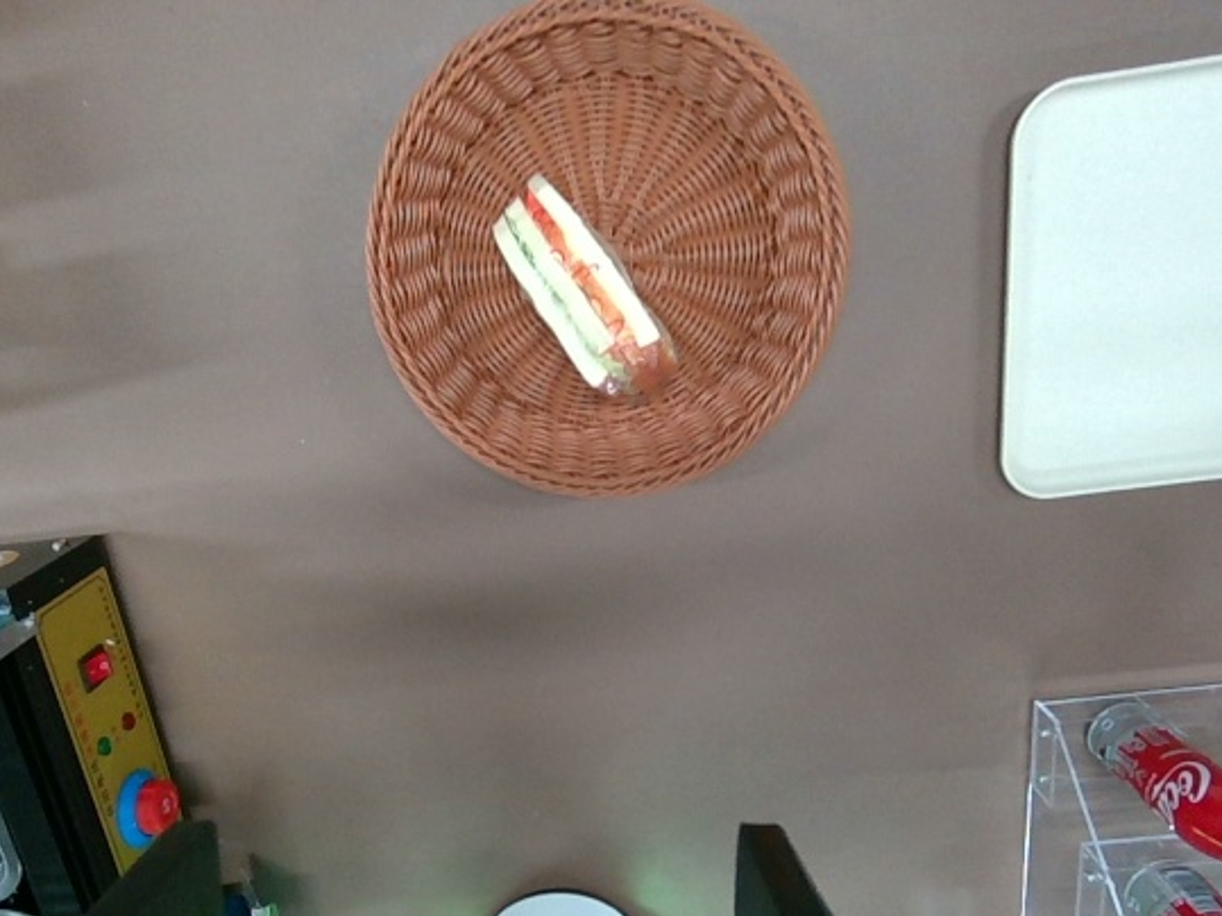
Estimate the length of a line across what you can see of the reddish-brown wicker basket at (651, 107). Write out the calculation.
True size ≈ 28.9 cm
Edges: (368, 247), (846, 247)
Size in the image = 846 − 368 = 478 px
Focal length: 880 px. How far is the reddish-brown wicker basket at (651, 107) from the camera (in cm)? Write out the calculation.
Depth = focal length × true size / size in the image = 880 × 28.9 / 478 = 53.2 cm
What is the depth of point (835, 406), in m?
0.611
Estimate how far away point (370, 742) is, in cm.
72.3
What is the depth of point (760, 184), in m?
0.551
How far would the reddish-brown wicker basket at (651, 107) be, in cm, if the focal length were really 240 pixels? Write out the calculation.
Depth = focal length × true size / size in the image = 240 × 28.9 / 478 = 14.5 cm
